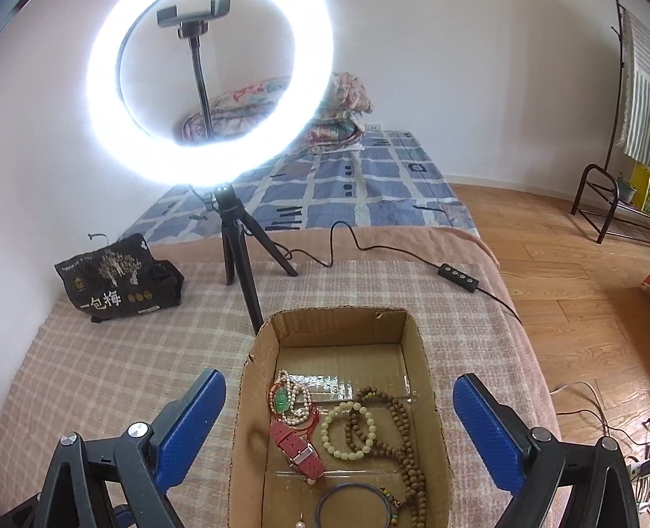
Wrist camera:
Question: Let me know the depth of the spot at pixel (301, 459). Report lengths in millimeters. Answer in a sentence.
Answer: The photo places the spot at pixel (301, 459) at a depth of 192 millimetres.

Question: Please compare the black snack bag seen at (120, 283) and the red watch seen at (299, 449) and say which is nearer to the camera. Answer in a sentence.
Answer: Between the black snack bag seen at (120, 283) and the red watch seen at (299, 449), the lens is nearest to the red watch.

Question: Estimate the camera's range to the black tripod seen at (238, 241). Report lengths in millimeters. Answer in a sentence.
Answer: In this image, the depth of the black tripod seen at (238, 241) is roughly 346 millimetres.

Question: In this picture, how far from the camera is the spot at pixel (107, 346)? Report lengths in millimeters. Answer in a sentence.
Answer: The spot at pixel (107, 346) has a depth from the camera of 366 millimetres.

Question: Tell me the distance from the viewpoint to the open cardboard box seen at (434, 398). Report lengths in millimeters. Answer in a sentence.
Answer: Along the camera's viewing axis, the open cardboard box seen at (434, 398) is 217 millimetres out.

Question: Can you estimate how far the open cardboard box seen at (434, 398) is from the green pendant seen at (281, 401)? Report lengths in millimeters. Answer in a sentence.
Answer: Going straight from the green pendant seen at (281, 401) to the open cardboard box seen at (434, 398) covers 160 millimetres.

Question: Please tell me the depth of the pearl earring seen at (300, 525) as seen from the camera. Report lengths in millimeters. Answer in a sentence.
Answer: The pearl earring seen at (300, 525) lies at roughly 172 millimetres from the camera.

